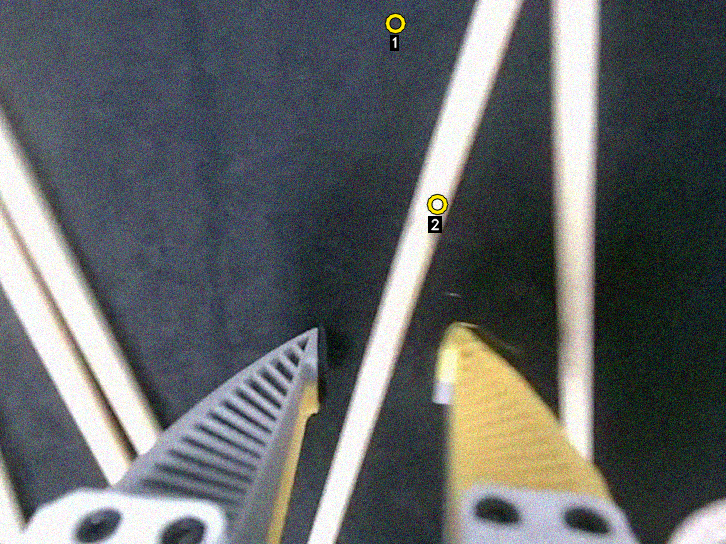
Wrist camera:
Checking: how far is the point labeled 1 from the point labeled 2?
34 mm.
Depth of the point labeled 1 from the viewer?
90 mm.
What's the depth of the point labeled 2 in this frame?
104 mm.
